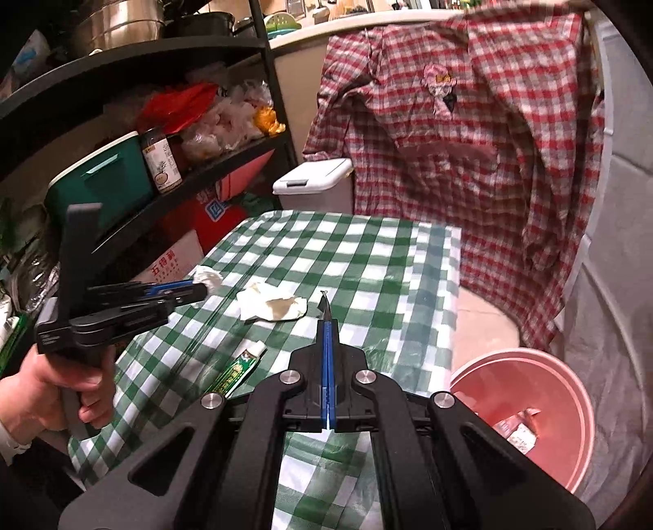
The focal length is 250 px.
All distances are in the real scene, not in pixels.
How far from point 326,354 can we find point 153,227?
0.586 metres

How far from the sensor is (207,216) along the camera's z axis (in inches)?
24.94

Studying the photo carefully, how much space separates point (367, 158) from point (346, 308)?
588 millimetres

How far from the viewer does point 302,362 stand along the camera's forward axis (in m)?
0.092

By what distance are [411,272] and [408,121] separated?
483 mm

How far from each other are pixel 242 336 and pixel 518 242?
626 mm

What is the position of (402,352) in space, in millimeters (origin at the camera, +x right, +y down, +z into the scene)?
(83, 93, 255)

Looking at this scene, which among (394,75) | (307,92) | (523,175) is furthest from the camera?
(307,92)

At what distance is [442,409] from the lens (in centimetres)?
6.1

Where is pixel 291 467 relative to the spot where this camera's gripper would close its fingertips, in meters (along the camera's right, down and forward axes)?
(-0.034, 0.149, 0.046)

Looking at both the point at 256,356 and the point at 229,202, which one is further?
the point at 229,202

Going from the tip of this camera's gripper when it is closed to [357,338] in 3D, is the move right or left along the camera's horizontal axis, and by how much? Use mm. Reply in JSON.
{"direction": "right", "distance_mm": 35}

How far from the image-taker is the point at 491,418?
305mm

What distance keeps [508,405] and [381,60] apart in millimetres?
861

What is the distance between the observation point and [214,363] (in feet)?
0.934

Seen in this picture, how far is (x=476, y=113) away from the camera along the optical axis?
1.363ft

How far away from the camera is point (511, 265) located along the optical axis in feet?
1.706

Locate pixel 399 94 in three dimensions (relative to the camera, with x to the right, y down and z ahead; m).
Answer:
(0.198, -0.470, 0.543)

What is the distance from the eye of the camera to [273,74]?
2.148 ft

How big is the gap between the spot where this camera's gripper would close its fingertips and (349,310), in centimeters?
19.6

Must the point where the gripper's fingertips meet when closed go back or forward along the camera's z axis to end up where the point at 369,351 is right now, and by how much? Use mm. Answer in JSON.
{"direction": "forward", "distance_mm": 138}

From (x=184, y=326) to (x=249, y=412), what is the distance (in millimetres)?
353

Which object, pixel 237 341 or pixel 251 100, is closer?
pixel 237 341

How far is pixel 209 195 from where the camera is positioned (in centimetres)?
63.3

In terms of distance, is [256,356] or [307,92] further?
[307,92]

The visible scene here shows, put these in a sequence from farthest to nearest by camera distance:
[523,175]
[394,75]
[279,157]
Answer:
1. [279,157]
2. [394,75]
3. [523,175]

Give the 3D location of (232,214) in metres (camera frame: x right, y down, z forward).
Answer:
(-0.287, -0.162, 0.715)
